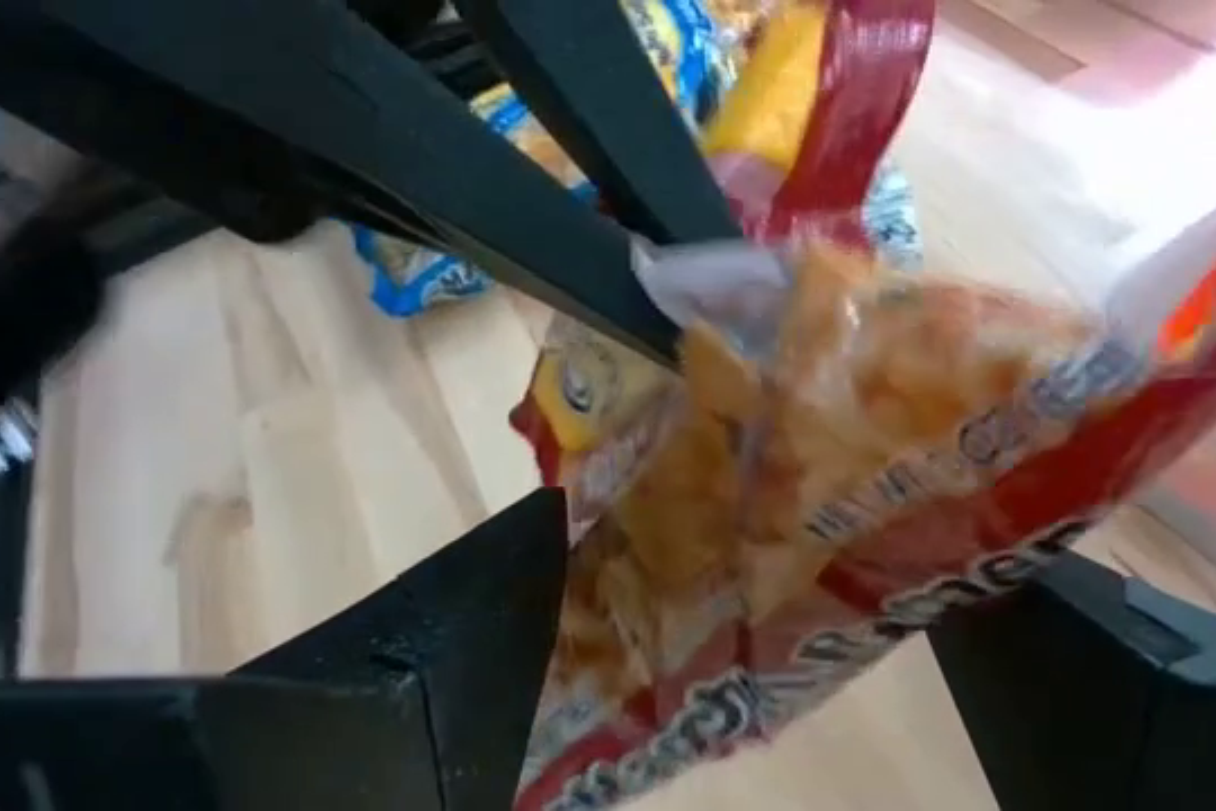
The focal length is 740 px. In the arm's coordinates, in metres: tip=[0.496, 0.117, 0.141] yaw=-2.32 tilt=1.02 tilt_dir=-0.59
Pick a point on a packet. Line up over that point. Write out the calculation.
Packet: pixel (870, 471)
Where the gripper would land: (754, 528)
Gap right in the image ≈ 0.017 m
Gap up in the image ≈ -0.015 m (as if seen from straight overhead; perspective puts the point's pixel above the landing spot)
Image right, in the arm's axes = (cos(yaw), sin(yaw)) = (cos(-2.32), sin(-2.32)) = (-0.681, -0.732)
Image up, in the arm's axes = (-sin(yaw), cos(yaw)) = (0.732, -0.681)
Move = gap right × image right + gap up × image up = 0.017 × (-0.681, -0.732) + (-0.015) × (0.732, -0.681) = (-0.023, -0.002) m
New position = tip + move = (0.496, 0.117) + (-0.023, -0.002) = (0.473, 0.115) m
Distance to move = √((-0.023)² + (-0.002)²) = 0.023 m
Lined up already (within 0.02 m)? 0.023 ≥ 0.02, so no
